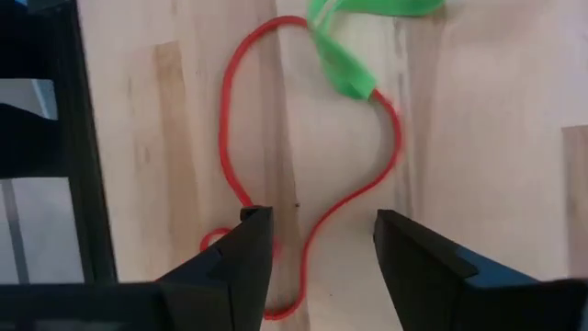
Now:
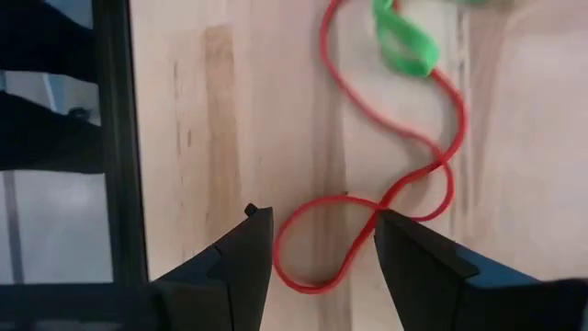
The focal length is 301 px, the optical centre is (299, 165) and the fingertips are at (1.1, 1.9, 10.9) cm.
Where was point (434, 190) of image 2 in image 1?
[377, 201]
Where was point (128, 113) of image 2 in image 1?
[86, 129]
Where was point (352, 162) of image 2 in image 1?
[301, 177]
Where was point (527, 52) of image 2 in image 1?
[462, 63]
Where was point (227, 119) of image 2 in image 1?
[182, 136]
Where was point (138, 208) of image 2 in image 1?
[104, 220]
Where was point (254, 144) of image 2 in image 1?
[209, 164]
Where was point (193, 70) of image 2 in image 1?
[146, 87]
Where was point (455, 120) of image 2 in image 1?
[393, 138]
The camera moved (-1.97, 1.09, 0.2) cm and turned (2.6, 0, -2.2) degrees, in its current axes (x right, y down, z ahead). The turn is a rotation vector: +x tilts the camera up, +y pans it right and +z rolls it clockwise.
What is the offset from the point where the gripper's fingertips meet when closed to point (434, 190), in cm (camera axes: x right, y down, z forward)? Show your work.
In image 1: (377, 201)
Lens distortion: small
Corrected for the turn = (377, 201) rotated by (-2.6, 0, 2.2) degrees = (376, 218)
Disparity in x = 376 - 434 = -58 px
Pixels from centre = 376 - 299 = 77 px
Depth = (focal length * move right - pixels from centre * move ahead) / disparity = (301 * (-1.97) - 77 * 0.2) / (-58) = (-592.97 - 15.4) / (-58) = -608.37 / (-58) = 10.5 cm
Right of the camera = (x - centre x) * depth / focal length = (434 - 299) * 10.5 / 301 = 4.7 cm
Down from the camera = (y - centre y) * depth / focal length = (190 - 165) * 10.5 / 301 = 0.9 cm
From the fingertips = (right, down, depth) - fingertips = (4.7, 0.9, 10.5) - (1.1, 1.9, 10.9) = (3.6, -1.0, -0.4) cm
Is that point where the fingertips would close? maybe
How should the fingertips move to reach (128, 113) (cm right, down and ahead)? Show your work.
In image 1: (86, 129)
Lens distortion: small
Corrected for the turn = (86, 129) rotated by (-2.6, 0, 2.2) degrees = (88, 135)
Disparity in x = 88 - 128 = -40 px
Pixels from centre = 88 - 299 = -211 px
Depth = (focal length * move right - pixels from centre * move ahead) / disparity = (301 * (-1.97) - (-211) * 0.2) / (-40) = (-592.97 - (-42.2)) / (-40) = -550.77 / (-40) = 13.8 cm
Right of the camera = (x - centre x) * depth / focal length = (128 - 299) * 13.8 / 301 = -7.8 cm
Down from the camera = (y - centre y) * depth / focal length = (113 - 165) * 13.8 / 301 = -2.4 cm
From the fingertips = (right, down, depth) - fingertips = (-7.8, -2.4, 13.8) - (1.1, 1.9, 10.9) = (-8.9, -4.3, 2.9) cm
Is that point where the fingertips would close? no
